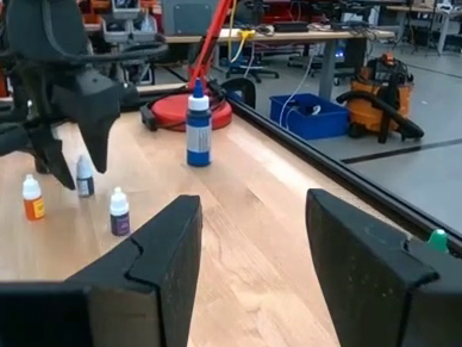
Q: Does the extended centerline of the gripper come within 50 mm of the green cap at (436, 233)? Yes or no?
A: No.
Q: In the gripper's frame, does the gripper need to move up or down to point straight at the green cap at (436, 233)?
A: Shift down.
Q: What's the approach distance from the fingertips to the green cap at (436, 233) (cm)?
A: Roughly 7.6 cm ahead of the tips.
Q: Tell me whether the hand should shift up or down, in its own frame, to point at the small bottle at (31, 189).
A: The gripper should go down.
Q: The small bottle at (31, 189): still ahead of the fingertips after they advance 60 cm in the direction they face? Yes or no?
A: No.
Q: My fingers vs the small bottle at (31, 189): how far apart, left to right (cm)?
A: About 20.5 cm to the left, I think.
